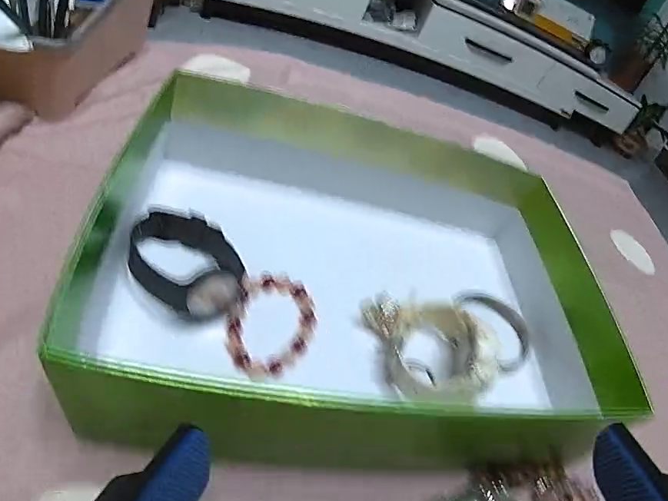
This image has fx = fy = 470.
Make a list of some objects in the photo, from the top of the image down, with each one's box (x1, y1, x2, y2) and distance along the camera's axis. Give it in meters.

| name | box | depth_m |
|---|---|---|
| green box | [39, 72, 650, 469] | 0.137 |
| black wristwatch | [128, 211, 245, 322] | 0.218 |
| red bead bracelet | [226, 274, 317, 380] | 0.230 |

